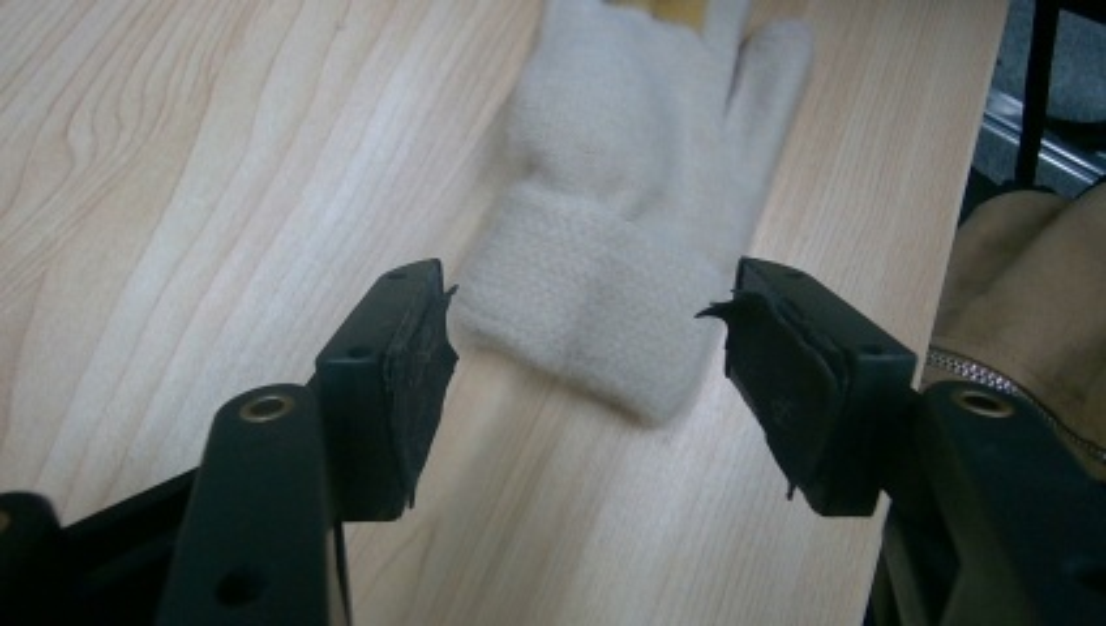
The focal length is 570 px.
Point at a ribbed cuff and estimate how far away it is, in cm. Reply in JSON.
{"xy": [588, 306], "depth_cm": 16.4}
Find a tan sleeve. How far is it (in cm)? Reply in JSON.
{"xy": [1031, 275], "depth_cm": 22.3}
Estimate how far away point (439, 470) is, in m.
0.16
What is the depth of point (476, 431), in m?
0.17
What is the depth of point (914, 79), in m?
0.23
